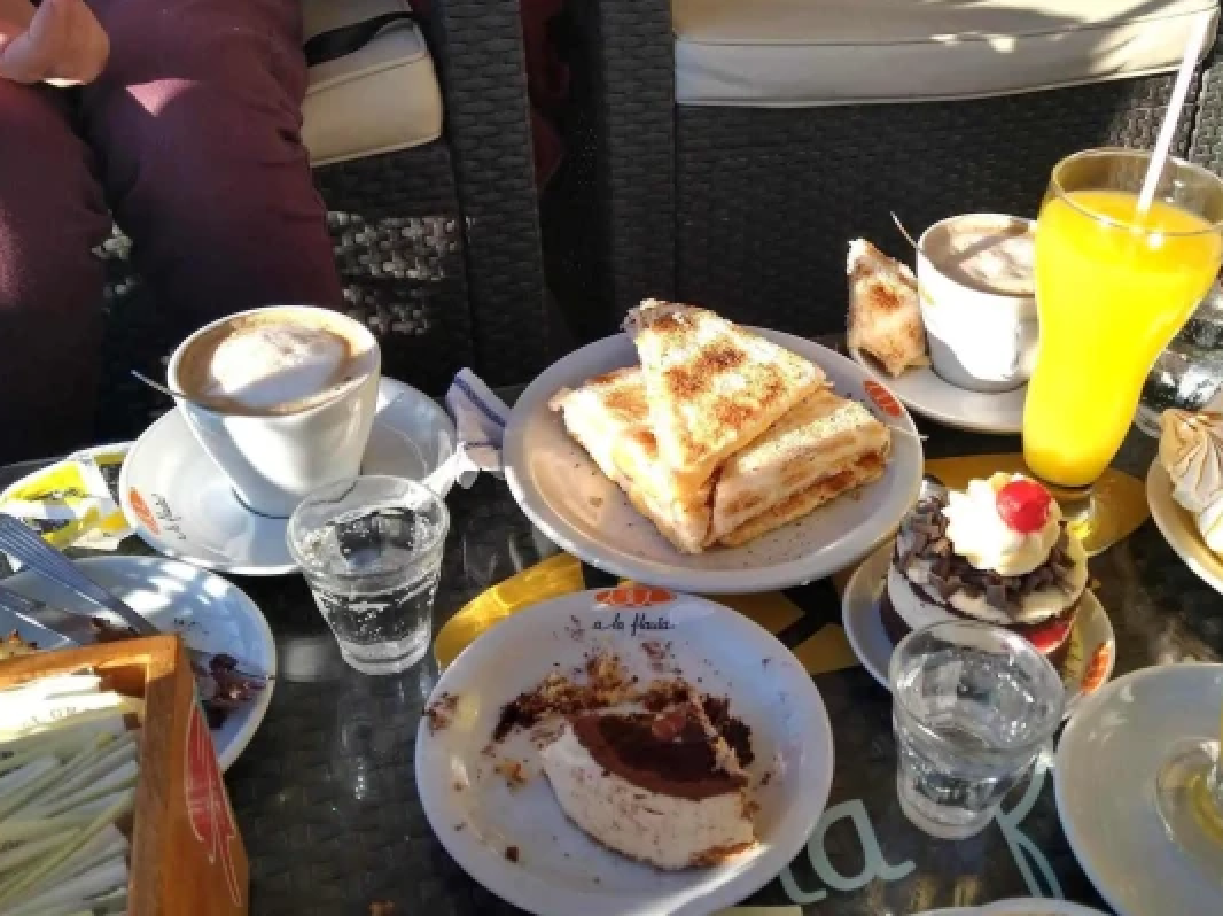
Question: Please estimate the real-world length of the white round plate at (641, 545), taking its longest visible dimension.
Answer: 18.8 cm

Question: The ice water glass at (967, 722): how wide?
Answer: 6.3 cm

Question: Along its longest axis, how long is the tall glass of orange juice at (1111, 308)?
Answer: 17.0 cm

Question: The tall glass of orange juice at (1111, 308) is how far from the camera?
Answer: 83.2 cm

